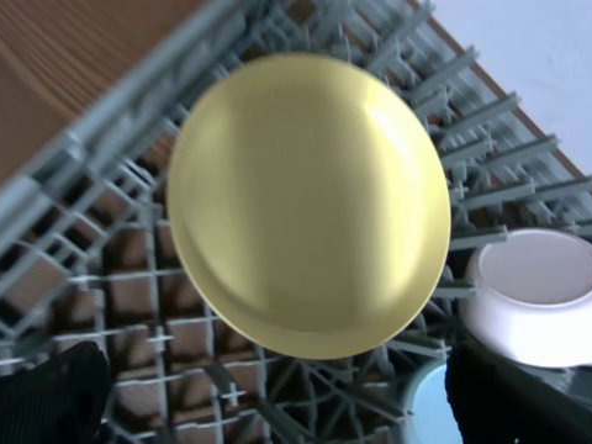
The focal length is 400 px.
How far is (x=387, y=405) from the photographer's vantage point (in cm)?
30.0

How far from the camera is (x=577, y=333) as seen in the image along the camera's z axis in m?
0.300

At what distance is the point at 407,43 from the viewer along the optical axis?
398mm

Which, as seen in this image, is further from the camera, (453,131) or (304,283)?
(453,131)

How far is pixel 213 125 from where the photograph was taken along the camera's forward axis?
239 millimetres

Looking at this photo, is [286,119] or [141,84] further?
[286,119]

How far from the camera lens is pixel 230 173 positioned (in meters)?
0.247

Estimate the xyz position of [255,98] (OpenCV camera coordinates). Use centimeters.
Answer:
(-2.6, -7.8, 25.3)

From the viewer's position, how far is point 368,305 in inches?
10.41

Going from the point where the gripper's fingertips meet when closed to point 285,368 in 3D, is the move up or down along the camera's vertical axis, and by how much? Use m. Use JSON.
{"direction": "down", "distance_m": 0.082}

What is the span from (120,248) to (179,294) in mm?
56

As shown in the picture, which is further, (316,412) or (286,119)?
(316,412)

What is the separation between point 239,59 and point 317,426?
1.008 ft

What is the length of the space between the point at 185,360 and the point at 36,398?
0.243 m

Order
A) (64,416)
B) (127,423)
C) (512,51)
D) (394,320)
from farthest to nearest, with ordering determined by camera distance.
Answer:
(512,51), (127,423), (394,320), (64,416)

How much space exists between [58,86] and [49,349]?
0.195 m

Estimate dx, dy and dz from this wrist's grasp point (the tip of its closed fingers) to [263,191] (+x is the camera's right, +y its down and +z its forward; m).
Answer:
(-0.014, -0.053, 0.159)

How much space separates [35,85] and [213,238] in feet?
0.636

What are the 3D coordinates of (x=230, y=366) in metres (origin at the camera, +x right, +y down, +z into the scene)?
(-0.051, 0.111, 0.305)

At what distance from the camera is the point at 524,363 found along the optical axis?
319 millimetres

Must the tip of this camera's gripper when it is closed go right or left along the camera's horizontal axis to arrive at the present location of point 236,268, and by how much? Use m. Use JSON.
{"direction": "left", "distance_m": 0.030}

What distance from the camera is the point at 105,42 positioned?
313mm

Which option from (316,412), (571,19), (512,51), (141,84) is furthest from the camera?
(512,51)

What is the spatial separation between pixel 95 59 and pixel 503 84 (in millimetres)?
424

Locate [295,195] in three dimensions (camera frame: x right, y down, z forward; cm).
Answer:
(-0.1, -1.7, 26.2)

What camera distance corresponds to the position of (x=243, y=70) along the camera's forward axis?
9.37 inches

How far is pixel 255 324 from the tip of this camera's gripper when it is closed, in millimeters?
140
